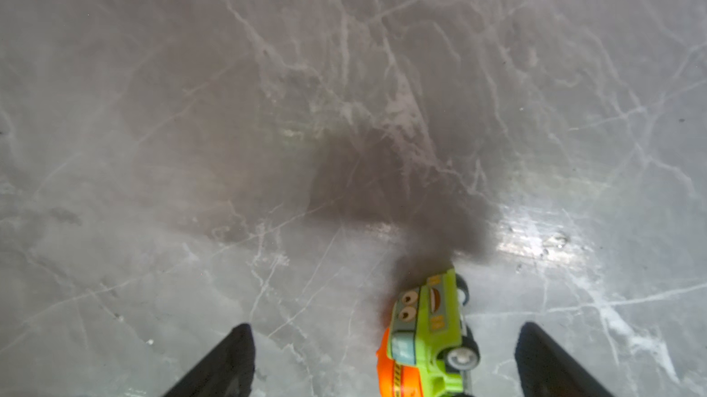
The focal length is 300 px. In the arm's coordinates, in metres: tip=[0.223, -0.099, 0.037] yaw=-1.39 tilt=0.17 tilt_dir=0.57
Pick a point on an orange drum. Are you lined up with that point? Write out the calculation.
Orange drum: pixel (399, 379)
Going straight down, the gripper lands at: (387, 303)
Offset right in the picture ≈ 0.004 m
Offset up in the picture ≈ -0.021 m
Picture right, in the arm's axes = (cos(yaw), sin(yaw)) = (cos(-1.39), sin(-1.39)) = (0.180, -0.984)
Picture up, in the arm's axes = (-sin(yaw), cos(yaw)) = (0.984, 0.180)
Move = offset right × picture right + offset up × picture up = 0.004 × (0.180, -0.984) + (-0.021) × (0.984, 0.180) = (-0.020, -0.008) m
Goal = tip + move = (0.223, -0.099) + (-0.020, -0.008) = (0.203, -0.107) m
Distance to move = √((-0.020)² + (-0.008)²) = 0.022 m
Lined up (within 0.02 m)? 0.022 ≥ 0.02, so no
